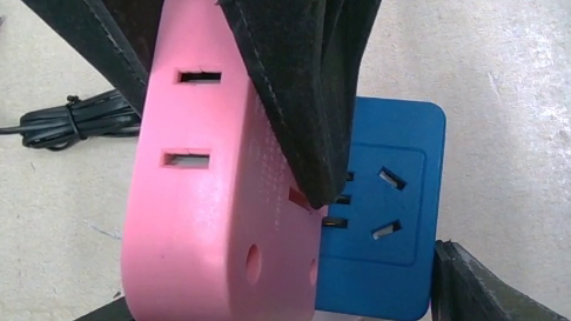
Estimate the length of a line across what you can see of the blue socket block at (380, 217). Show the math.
Real size ≈ 5.7 cm
Edges: (371, 317), (391, 100)
Size in the image = √((391 - 371)² + (317 - 100)²) = 218 px
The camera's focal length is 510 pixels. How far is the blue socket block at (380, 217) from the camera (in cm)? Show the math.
Depth = focal length · real size / size in the image = 510 · 5.7 / 218 = 13.3 cm
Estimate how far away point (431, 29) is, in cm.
23.7
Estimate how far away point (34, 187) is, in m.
0.241
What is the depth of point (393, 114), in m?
0.136
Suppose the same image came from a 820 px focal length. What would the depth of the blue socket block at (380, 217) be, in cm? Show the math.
Depth = focal length · real size / size in the image = 820 · 5.7 / 218 = 21.4 cm
